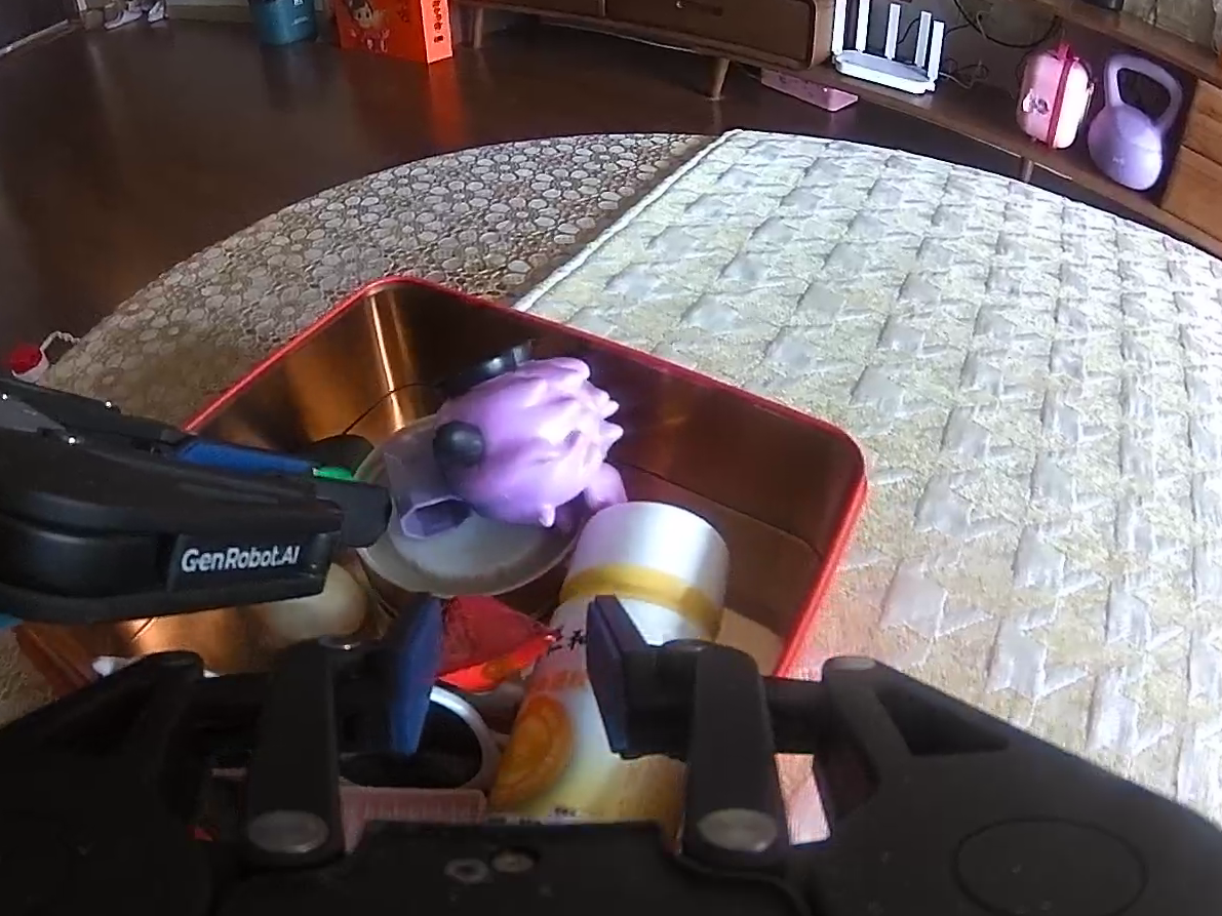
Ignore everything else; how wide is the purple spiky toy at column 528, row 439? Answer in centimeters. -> 4.7 centimeters
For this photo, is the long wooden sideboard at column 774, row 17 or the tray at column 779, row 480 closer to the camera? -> the tray
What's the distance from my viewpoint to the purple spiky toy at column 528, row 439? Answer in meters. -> 0.200 meters
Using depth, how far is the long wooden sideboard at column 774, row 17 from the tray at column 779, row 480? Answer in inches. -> 63.9 inches
